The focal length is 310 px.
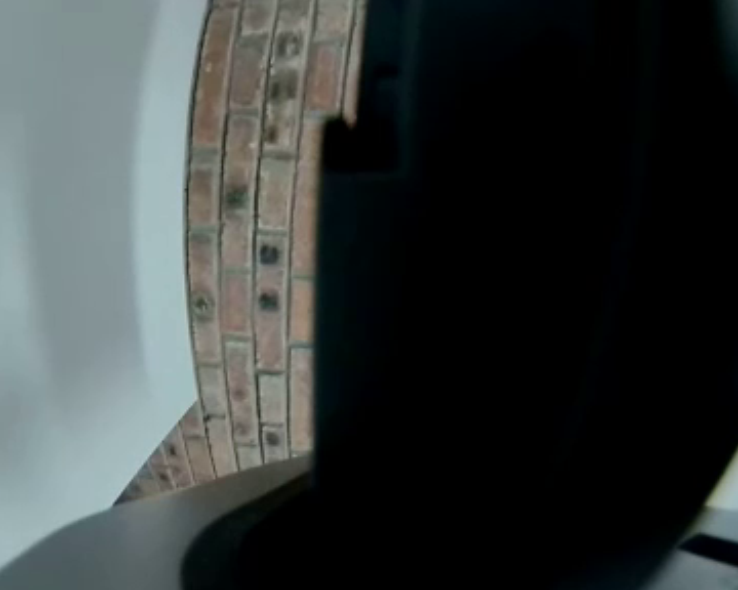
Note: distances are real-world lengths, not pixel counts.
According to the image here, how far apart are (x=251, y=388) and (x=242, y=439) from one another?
0.465 feet

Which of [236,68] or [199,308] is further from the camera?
[199,308]

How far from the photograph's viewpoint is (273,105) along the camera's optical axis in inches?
16.07

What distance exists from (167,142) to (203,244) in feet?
0.543

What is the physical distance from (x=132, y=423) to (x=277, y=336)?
0.263m

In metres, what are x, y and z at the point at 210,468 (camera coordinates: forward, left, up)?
(0.626, 0.375, -0.400)

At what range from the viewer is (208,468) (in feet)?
2.054

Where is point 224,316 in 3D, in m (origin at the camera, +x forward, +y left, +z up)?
(0.509, 0.248, -0.036)

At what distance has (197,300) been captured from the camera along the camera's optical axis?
499mm

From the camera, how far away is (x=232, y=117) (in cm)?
41.2

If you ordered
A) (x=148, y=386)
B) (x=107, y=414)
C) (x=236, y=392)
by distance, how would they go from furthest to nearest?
(x=236, y=392), (x=148, y=386), (x=107, y=414)

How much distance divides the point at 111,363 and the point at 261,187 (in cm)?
32.0

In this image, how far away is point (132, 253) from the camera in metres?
0.358

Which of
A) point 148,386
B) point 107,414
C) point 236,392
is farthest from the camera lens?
point 236,392

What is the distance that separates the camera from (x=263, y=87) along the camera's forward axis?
399mm

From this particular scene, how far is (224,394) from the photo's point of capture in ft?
1.835

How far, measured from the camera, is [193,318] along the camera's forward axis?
20.06 inches

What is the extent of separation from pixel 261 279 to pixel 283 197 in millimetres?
135

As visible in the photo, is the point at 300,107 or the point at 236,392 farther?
the point at 236,392

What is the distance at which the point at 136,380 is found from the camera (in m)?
0.381

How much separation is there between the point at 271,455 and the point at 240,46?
2.475ft

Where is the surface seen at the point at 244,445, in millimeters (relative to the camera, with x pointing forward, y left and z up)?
(602, 268, -319)
